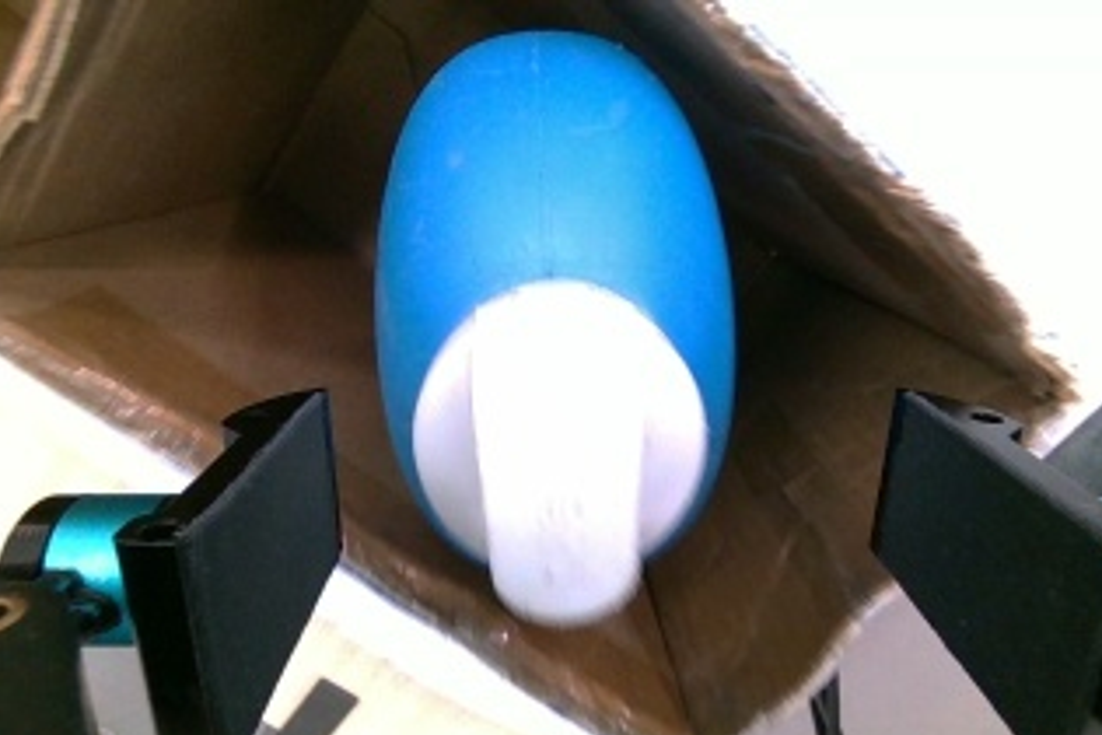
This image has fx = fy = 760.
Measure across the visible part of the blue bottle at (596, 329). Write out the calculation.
Real span ≈ 4.9 cm
Opposite edges: (379, 329), (732, 329)
Span in pixels = 732 − 379 = 353 px
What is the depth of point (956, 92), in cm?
25.2
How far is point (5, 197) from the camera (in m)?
0.110
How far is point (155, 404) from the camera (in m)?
0.115
